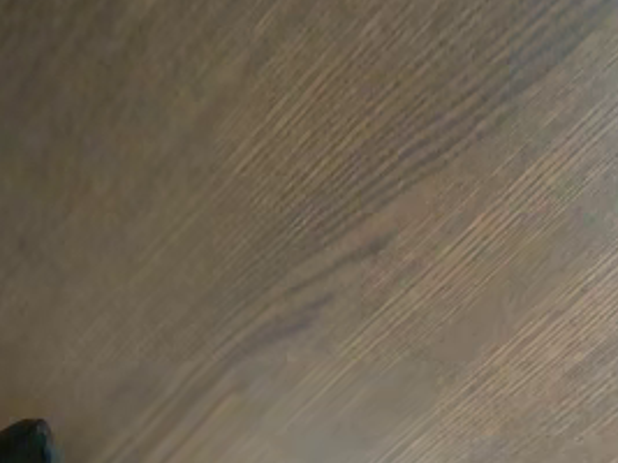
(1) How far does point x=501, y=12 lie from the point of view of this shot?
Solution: Approx. 27.6 centimeters.
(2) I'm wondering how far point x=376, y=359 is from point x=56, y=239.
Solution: Approx. 15.0 centimeters.
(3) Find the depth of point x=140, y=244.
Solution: Approx. 34.4 centimeters.
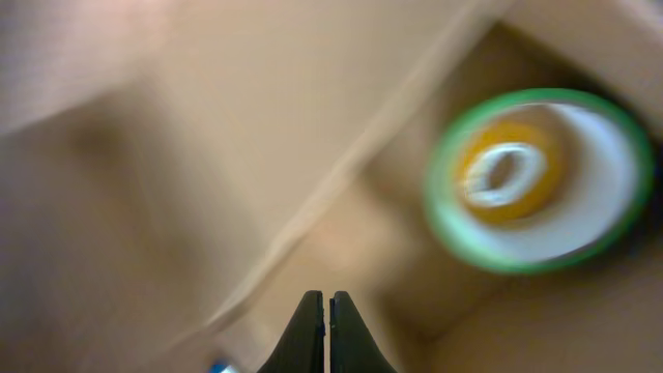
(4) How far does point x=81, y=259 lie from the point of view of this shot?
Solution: Approx. 32.1 centimeters.
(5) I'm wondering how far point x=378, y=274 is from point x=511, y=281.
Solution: Approx. 8.8 centimeters.
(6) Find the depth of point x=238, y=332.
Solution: Approx. 29.9 centimeters.
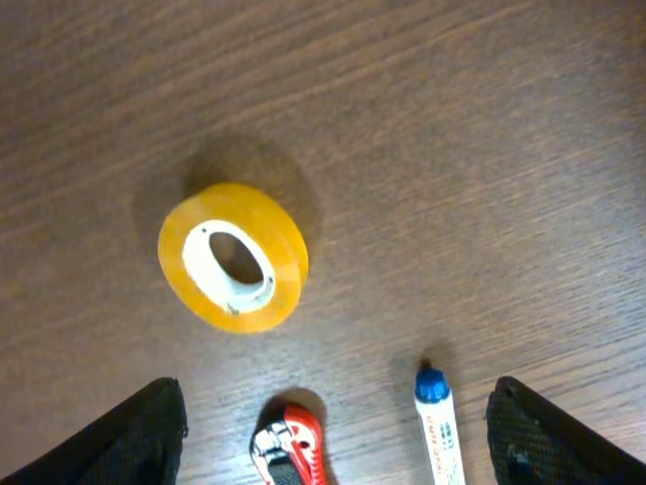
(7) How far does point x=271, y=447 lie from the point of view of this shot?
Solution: Approx. 20.6 centimeters.
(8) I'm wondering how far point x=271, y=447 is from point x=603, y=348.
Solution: Approx. 15.4 centimeters.
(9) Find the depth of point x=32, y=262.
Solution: Approx. 20.0 centimeters.
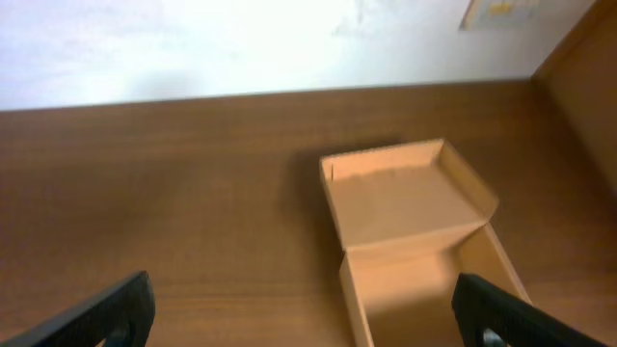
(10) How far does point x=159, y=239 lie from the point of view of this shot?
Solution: Approx. 50.4 centimeters.
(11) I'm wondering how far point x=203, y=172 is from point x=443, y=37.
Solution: Approx. 51.3 centimeters.
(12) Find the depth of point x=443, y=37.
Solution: Approx. 58.5 centimeters.
